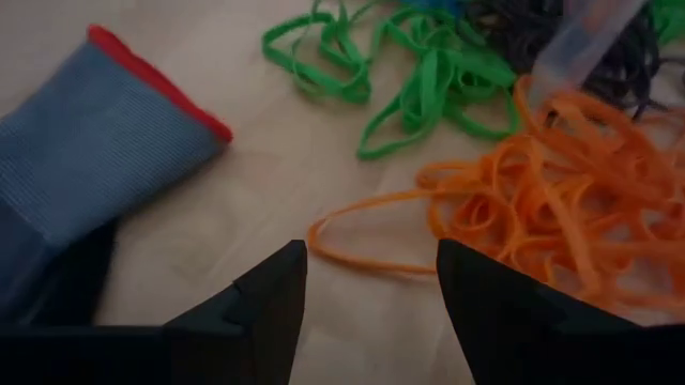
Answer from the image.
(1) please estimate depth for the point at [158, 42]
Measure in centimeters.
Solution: 18.4 centimeters.
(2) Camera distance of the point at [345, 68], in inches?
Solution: 7.1 inches.
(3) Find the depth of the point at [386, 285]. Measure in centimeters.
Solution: 12.9 centimeters.
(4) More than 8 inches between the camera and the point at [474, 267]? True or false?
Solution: False.
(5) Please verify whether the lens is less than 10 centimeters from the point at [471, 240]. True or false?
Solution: False.
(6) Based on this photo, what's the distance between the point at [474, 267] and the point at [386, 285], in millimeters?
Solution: 50 millimeters.
